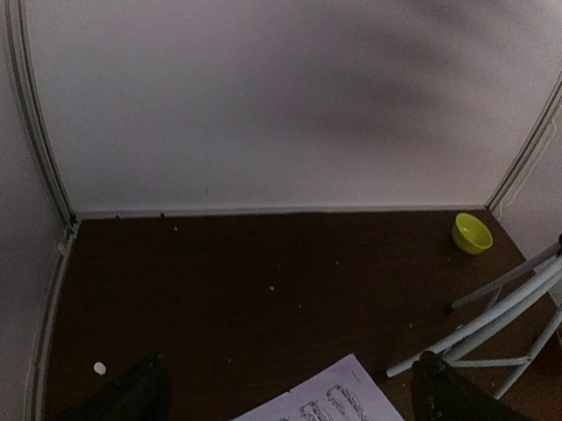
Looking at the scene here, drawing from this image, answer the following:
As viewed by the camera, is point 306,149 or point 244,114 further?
point 306,149

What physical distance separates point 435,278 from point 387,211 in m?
0.205

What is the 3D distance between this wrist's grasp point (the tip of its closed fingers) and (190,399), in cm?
32.2

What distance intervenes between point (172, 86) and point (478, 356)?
70.9 centimetres

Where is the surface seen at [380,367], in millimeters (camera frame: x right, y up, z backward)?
(142, -230, -403)

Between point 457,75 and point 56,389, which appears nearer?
point 56,389

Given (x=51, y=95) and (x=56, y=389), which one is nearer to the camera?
(x=56, y=389)

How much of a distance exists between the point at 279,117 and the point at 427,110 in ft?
1.034

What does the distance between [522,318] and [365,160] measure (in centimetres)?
52.5

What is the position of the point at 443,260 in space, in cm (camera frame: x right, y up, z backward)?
(35.0, -9.4, -60.0)

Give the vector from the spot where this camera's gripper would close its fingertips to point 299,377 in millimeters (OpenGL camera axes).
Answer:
(15, -170, -283)

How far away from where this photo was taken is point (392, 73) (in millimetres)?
476

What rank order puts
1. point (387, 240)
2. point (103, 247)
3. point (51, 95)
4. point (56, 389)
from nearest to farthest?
point (56, 389) → point (51, 95) → point (103, 247) → point (387, 240)

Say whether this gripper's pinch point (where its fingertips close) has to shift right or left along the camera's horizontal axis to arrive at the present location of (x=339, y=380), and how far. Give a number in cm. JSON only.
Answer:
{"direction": "right", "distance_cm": 7.2}

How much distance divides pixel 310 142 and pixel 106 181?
15.64 inches

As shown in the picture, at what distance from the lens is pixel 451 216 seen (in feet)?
2.406

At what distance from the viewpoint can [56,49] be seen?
0.302 m

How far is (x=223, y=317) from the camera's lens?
42.4cm

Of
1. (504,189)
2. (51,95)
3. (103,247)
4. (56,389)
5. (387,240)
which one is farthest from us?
(504,189)

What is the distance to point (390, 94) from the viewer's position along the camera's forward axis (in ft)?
1.659

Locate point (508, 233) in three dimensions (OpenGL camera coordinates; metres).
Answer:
(0.720, -0.048, -0.783)

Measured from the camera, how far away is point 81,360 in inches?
12.50

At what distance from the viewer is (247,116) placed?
480mm

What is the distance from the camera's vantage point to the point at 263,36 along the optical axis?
0.390m

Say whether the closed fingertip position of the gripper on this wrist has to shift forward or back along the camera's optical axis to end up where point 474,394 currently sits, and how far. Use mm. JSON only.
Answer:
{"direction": "back", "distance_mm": 34}

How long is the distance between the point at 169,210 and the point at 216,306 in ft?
0.778

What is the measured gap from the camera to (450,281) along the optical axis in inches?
21.91
